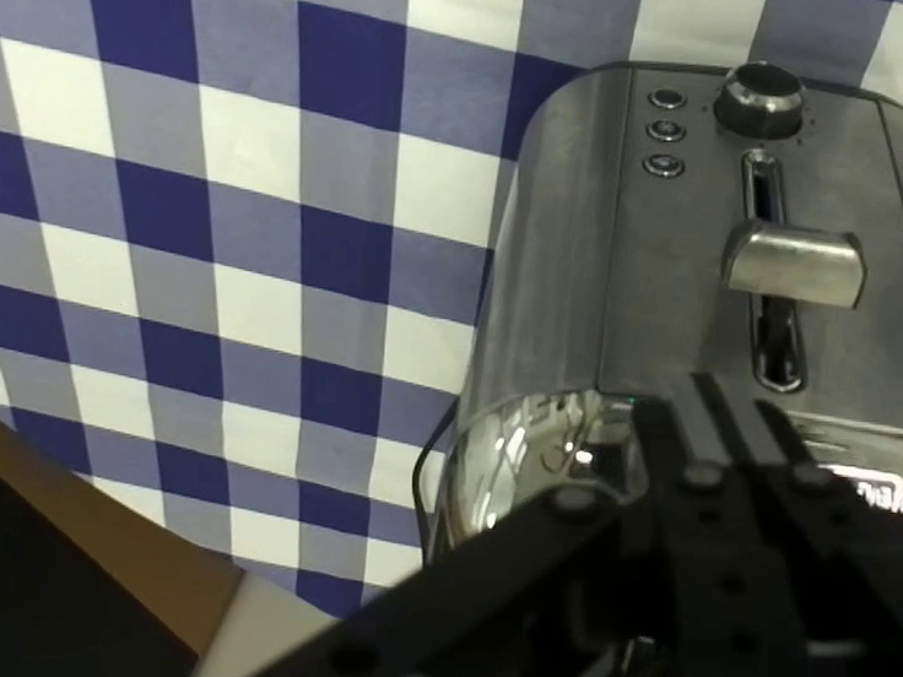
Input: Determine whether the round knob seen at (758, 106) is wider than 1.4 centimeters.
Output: Yes
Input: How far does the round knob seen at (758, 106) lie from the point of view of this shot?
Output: 10.4 inches
